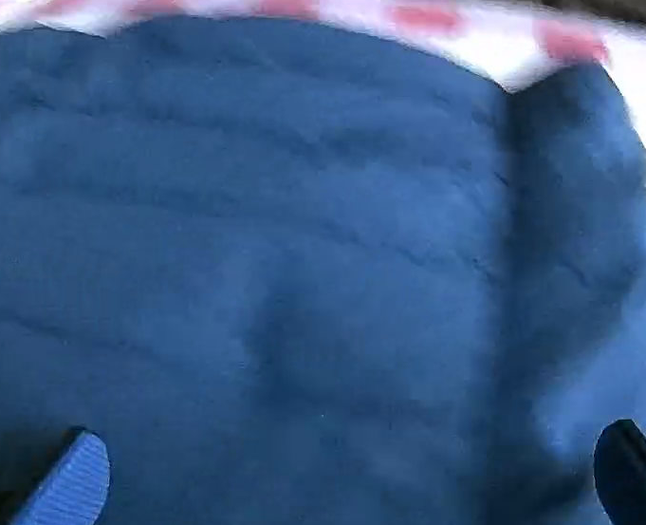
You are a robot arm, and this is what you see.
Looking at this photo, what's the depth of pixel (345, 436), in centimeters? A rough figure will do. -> 13
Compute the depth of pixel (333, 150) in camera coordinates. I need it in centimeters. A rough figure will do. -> 20
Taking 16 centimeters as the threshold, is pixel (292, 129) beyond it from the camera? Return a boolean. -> true
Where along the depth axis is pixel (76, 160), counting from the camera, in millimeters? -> 195
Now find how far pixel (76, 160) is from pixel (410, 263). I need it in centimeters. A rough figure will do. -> 12
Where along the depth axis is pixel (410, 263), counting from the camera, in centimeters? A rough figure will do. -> 16
